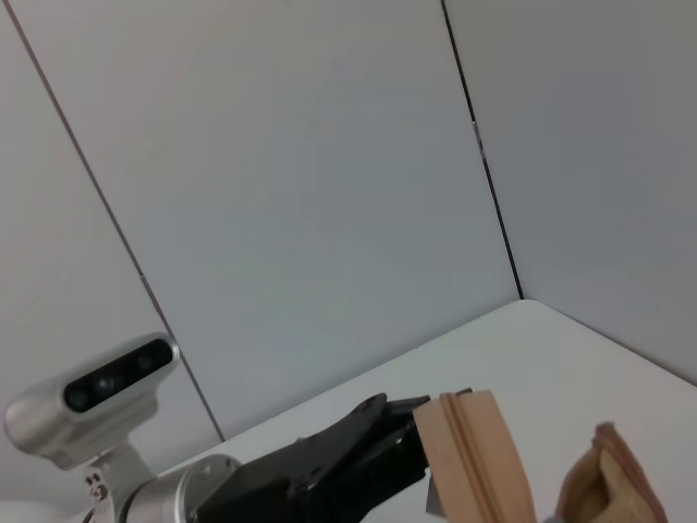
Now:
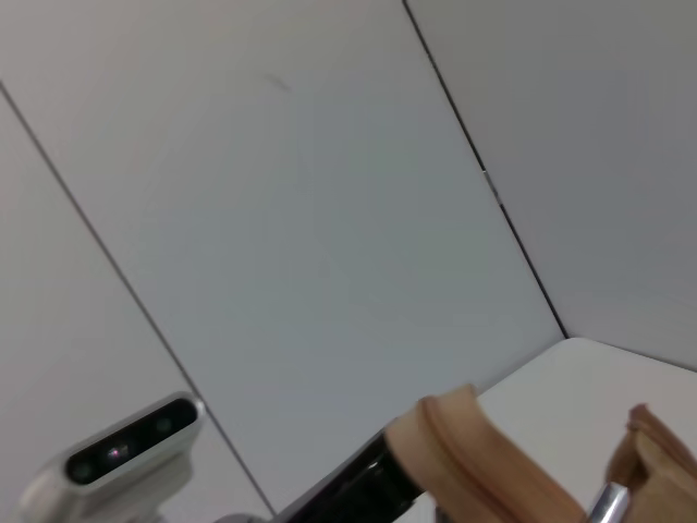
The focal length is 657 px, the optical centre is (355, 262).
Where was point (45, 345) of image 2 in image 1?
[4, 235]
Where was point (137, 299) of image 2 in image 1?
[105, 201]
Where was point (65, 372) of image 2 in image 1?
[23, 264]
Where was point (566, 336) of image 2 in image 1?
[522, 296]
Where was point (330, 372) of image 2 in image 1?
[291, 300]
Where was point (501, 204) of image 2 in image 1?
[484, 159]
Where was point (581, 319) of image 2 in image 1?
[538, 285]
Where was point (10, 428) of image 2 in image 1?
out of view
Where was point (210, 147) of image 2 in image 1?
[200, 55]
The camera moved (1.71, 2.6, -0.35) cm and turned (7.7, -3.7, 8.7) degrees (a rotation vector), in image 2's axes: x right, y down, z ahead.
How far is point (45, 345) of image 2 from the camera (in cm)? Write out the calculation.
In image 1: (4, 235)
Lens distortion: small
Without the rotation = (4, 235) rotated by (-7.7, 3.7, -8.7) degrees = (60, 372)
Shift in y = 372 - 345 = 27 px
Pixels from centre = 372 - 262 = 110 px
Depth = (focal length * move down - pixels from centre * move ahead) / shift = (657 * 2.6 - 110 * (-0.35)) / 27 = (1708.2 - (-38.5)) / 27 = 1746.7 / 27 = 64.7 cm
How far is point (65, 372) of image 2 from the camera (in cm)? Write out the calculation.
In image 1: (23, 264)
Lens distortion: small
Without the rotation = (23, 264) rotated by (-7.7, 3.7, -8.7) degrees = (81, 398)
Shift in y = 398 - 372 = 26 px
Pixels from centre = 398 - 262 = 136 px
Depth = (focal length * move down - pixels from centre * move ahead) / shift = (657 * 2.6 - 136 * (-0.35)) / 26 = (1708.2 - (-47.6)) / 26 = 1755.8 / 26 = 67.5 cm
